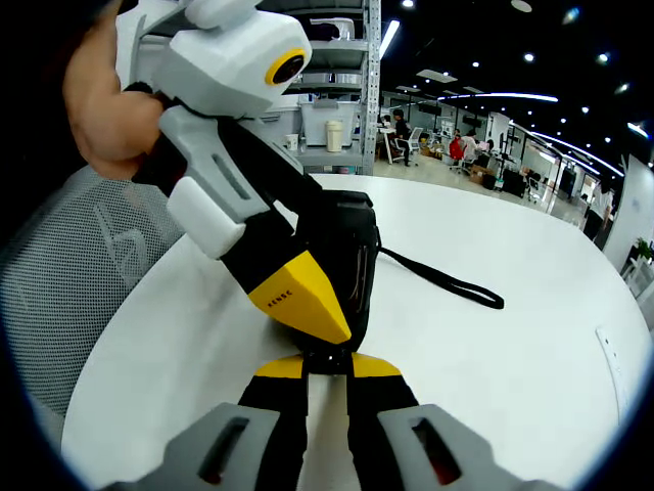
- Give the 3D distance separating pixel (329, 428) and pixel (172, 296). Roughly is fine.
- 175 millimetres
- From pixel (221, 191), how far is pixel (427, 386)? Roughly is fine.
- 154 millimetres
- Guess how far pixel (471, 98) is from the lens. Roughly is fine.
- 3852 millimetres
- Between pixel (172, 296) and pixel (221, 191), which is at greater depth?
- Pixel (172, 296)
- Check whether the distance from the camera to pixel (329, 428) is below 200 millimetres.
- Yes
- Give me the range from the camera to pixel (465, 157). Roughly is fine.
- 3669 millimetres
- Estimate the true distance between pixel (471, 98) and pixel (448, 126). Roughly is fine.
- 1314 millimetres
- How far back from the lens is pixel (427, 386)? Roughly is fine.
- 110 millimetres
